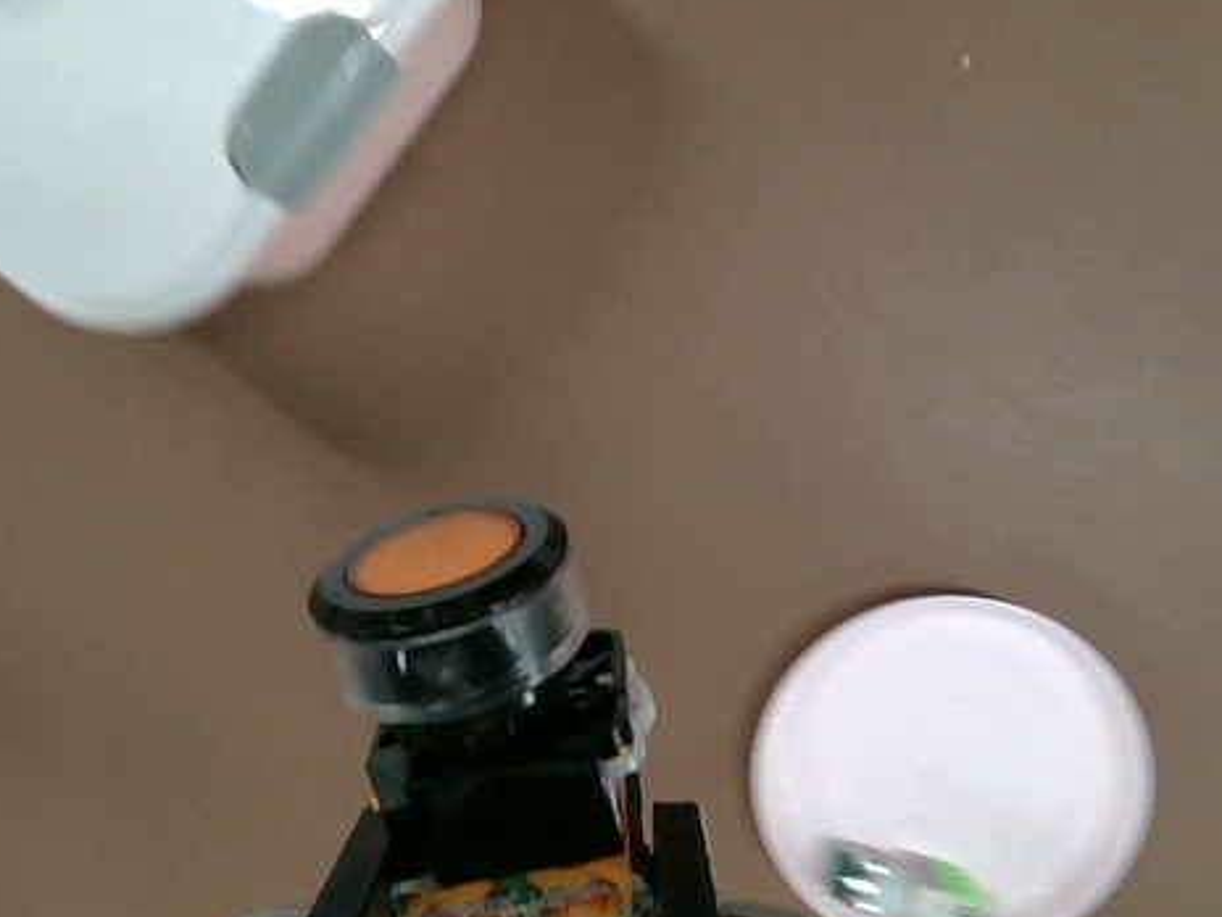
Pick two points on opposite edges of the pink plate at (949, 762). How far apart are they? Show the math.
Actual size ≈ 19.1 cm
Edge pixels: (751, 777), (1154, 777)
Apparent size = 1154 - 751 = 403 px
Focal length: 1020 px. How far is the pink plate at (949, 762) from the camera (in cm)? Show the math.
Depth = focal length × actual size / apparent size = 1020 × 19.1 / 403 = 48.3 cm
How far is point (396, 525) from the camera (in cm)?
15.0
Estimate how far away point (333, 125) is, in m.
0.347
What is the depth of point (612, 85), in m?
0.486
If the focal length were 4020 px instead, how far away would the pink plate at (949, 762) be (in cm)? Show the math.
Depth = focal length × actual size / apparent size = 4020 × 19.1 / 403 = 190.5 cm
